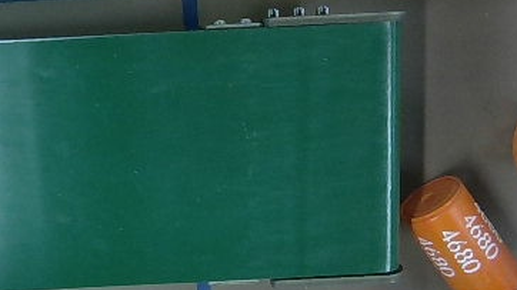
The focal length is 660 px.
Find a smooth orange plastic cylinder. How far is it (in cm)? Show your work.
Position in the image: (453, 229)
Opposite edges: (434, 264), (490, 224)
Size in the image = sqrt((490 - 434)^2 + (264 - 224)^2) = 69 px
Real size: about 4.4 cm
Depth = focal length * real size / size in the image = 660 * 4.4 / 69 = 42.1 cm
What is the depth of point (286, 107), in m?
0.378
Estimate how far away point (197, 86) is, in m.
0.376
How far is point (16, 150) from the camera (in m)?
0.382
